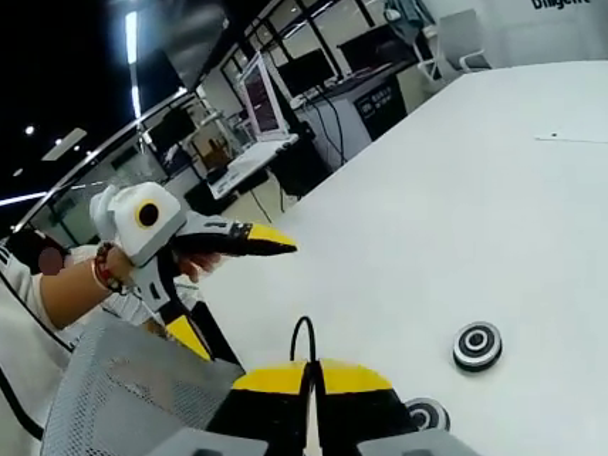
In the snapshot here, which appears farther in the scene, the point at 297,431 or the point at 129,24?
the point at 129,24

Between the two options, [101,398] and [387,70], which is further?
[387,70]

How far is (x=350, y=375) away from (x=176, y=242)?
0.258 metres

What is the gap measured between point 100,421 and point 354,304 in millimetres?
292

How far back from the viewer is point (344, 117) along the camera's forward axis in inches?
83.72

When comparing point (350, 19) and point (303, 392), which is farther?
point (350, 19)

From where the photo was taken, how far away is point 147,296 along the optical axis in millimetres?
253

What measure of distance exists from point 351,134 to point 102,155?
15.973 feet

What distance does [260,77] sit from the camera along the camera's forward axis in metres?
0.728

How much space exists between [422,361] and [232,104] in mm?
5597

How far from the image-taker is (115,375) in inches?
8.10

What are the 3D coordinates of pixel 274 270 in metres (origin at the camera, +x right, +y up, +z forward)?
(-0.048, -0.071, 0.498)

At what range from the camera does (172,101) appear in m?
5.008

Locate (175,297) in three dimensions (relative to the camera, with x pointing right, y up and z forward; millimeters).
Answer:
(-118, -65, 255)

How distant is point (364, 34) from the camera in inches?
113.37

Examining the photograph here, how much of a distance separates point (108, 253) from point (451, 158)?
561mm

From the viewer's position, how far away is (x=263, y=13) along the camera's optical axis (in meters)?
3.904

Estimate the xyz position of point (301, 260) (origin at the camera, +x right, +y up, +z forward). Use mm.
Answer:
(-3, -52, 480)

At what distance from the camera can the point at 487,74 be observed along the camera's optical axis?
809mm

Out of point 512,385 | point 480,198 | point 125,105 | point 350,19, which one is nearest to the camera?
point 512,385

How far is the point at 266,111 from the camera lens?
799 millimetres

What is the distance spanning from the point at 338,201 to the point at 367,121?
5.844 ft

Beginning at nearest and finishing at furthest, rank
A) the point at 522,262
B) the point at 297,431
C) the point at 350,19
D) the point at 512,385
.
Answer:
1. the point at 297,431
2. the point at 512,385
3. the point at 522,262
4. the point at 350,19
